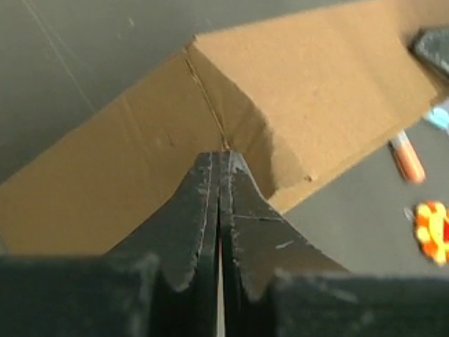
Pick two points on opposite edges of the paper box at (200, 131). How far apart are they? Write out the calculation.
Physical span ≈ 22.1 cm
Endpoints: (14, 174), (439, 78)
Apparent span = √((439 − 14)² + (174 − 78)²) = 436 px
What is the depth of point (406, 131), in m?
0.654
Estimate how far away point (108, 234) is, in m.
0.222
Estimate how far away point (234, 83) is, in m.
0.179
